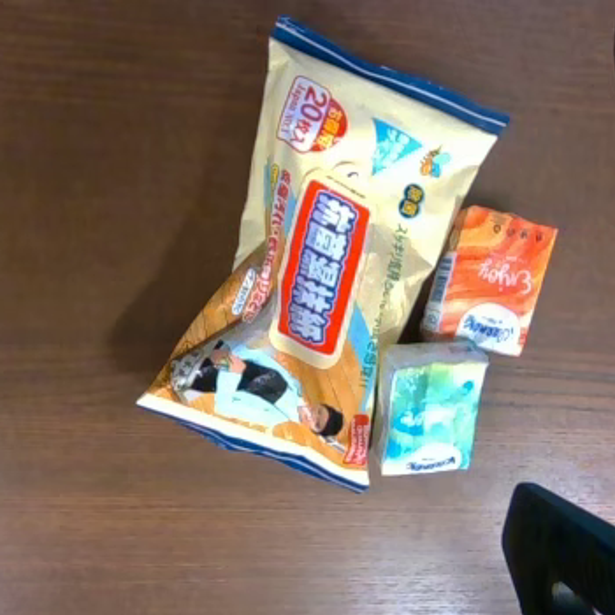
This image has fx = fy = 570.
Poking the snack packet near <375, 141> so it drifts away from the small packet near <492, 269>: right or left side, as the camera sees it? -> right
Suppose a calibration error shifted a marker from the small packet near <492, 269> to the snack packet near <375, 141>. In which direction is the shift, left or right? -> left
